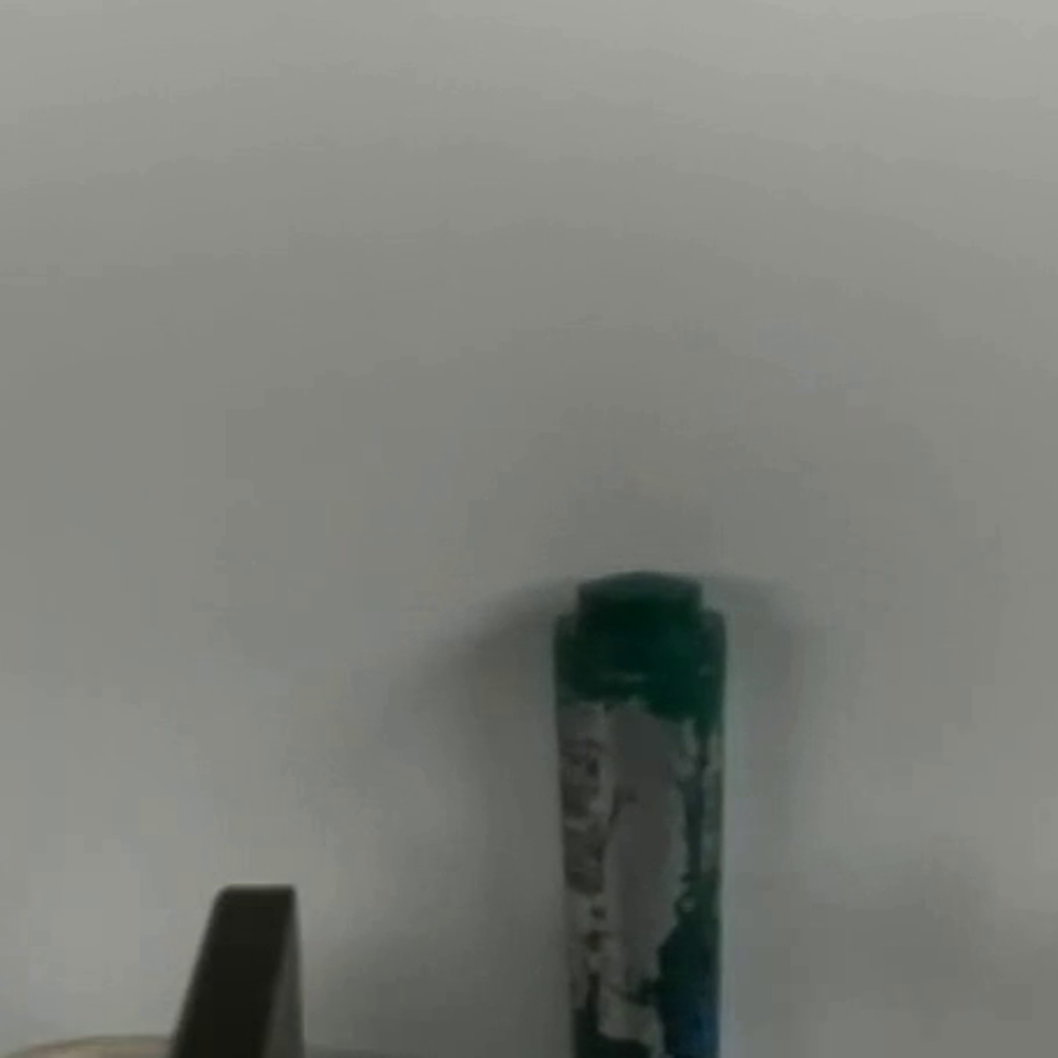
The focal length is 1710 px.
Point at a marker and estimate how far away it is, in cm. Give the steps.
Pixel: (645, 931)
Opposite edges: (563, 958), (721, 958)
Span in the image = 721 - 563 = 158 px
True span ≈ 1.9 cm
Distance = focal length × true span / span in the image = 1710 × 1.9 / 158 = 20.6 cm
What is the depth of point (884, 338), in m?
0.195
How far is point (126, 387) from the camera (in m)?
0.196
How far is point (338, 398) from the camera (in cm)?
19.7
